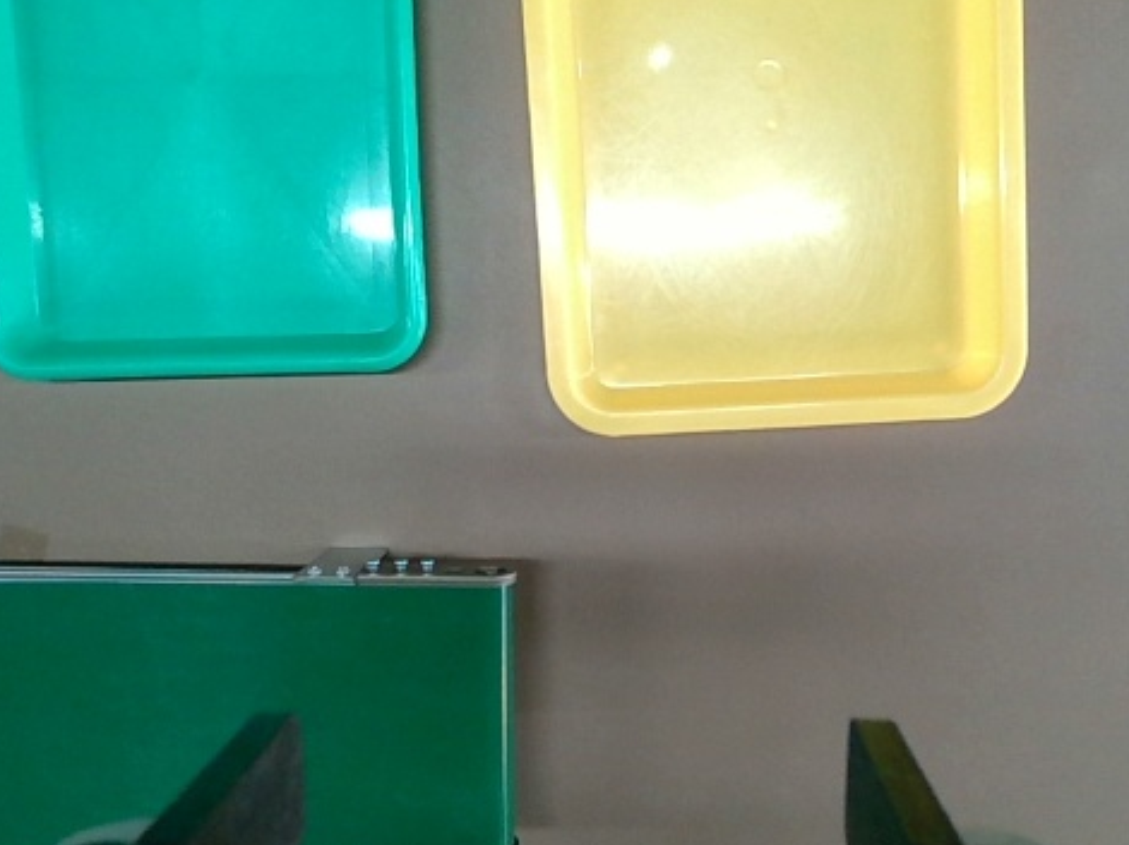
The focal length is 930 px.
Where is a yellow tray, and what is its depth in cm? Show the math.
Position in the image: (774, 15)
Endpoints: (533, 130), (1021, 122)
Size in the image = √((1021 − 533)² + (130 − 122)²) = 488 px
Actual size ≈ 26.4 cm
Depth = focal length × actual size ÷ size in the image = 930 × 26.4 ÷ 488 = 50.3 cm
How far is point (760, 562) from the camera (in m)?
0.548
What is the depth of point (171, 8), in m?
0.520
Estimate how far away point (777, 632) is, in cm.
55.2
